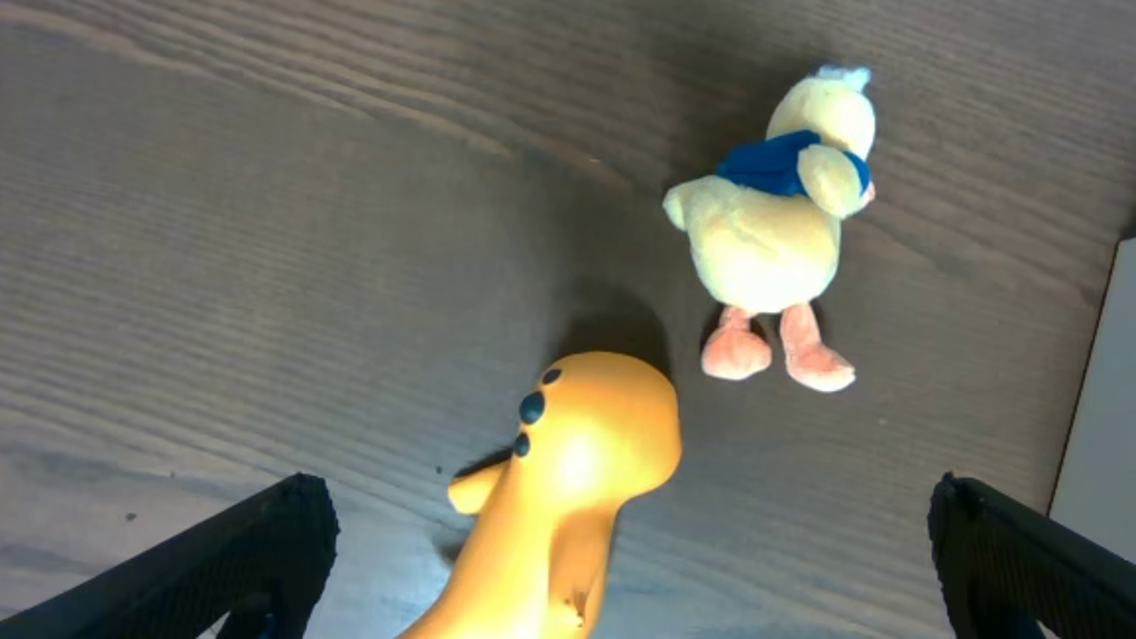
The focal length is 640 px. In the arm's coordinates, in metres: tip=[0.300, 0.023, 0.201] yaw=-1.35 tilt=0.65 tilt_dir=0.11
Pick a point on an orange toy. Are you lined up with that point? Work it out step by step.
Orange toy: pixel (596, 451)
Where the gripper would land if lowered vertically: (591, 448)
Error right in the picture ≈ 0.002 m
Error up in the picture ≈ 0.000 m
Picture right, in the arm's axes = (cos(yaw), sin(yaw)) = (cos(-1.35), sin(-1.35)) = (0.219, -0.976)
Picture up, in the arm's axes = (-sin(yaw), cos(yaw)) = (0.976, 0.219)
Move = error right × picture right + error up × picture up = 0.002 × (0.219, -0.976) + 0.000 × (0.976, 0.219) = (0.000, -0.002) m
New position = tip + move = (0.300, 0.023) + (0.000, -0.002) = (0.300, 0.021) m
Distance to move = √(0.000² + (-0.002)²) = 0.002 m
Lined up (within 0.02 m)? 0.002 < 0.02, so yes
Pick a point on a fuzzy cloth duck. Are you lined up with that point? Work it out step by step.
Fuzzy cloth duck: pixel (759, 213)
Where the gripper would land if lowered vertically: (591, 448)
Error right in the picture ≈ 0.067 m
Error up in the picture ≈ 0.094 m
Picture right, in the arm's axes = (cos(yaw), sin(yaw)) = (cos(-1.35), sin(-1.35)) = (0.219, -0.976)
Picture up, in the arm's axes = (-sin(yaw), cos(yaw)) = (0.976, 0.219)
Move = error right × picture right + error up × picture up = 0.067 × (0.219, -0.976) + 0.094 × (0.976, 0.219) = (0.106, -0.045) m
New position = tip + move = (0.300, 0.023) + (0.106, -0.045) = (0.406, -0.022) m
Distance to move = √(0.106² + (-0.045)²) = 0.115 m
Lined up (within 0.02 m)? 0.115 ≥ 0.02, so no
